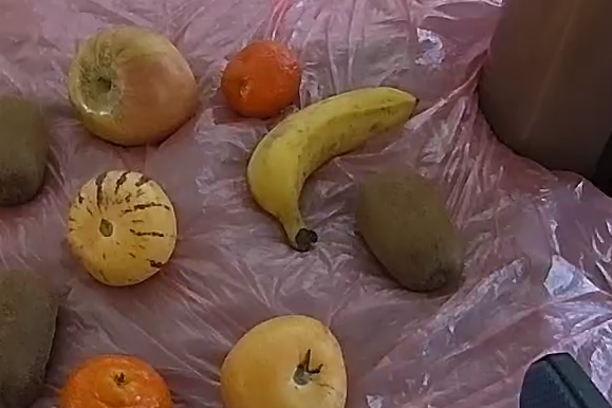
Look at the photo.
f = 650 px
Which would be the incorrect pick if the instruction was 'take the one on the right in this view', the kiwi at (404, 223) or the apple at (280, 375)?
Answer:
the apple
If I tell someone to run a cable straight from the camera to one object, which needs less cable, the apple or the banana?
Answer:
the apple
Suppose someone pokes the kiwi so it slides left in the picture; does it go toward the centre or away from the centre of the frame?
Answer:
toward the centre
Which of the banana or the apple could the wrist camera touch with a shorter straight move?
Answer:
the apple
